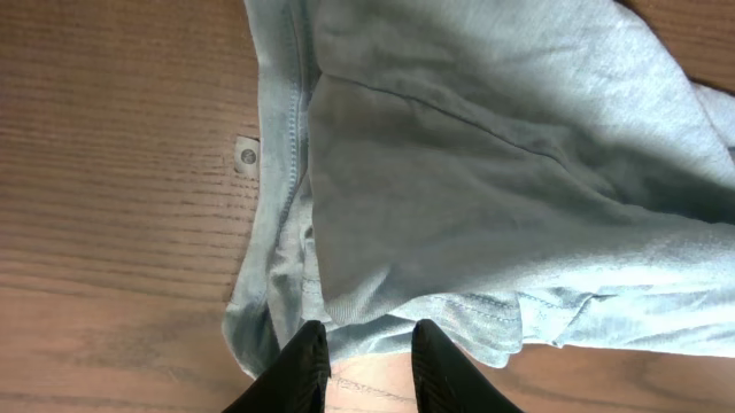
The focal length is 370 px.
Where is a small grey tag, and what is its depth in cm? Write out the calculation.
Pixel: (246, 143)
Edges: (247, 138), (247, 177)
Size in pixels = 177 - 138 = 39 px
True size ≈ 1.7 cm
Depth = focal length · true size / size in pixels = 370 · 1.7 / 39 = 16.1 cm
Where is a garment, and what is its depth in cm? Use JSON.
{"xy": [498, 166], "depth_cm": 15.7}
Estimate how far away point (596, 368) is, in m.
0.234
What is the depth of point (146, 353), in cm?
19.7
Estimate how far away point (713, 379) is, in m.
0.249
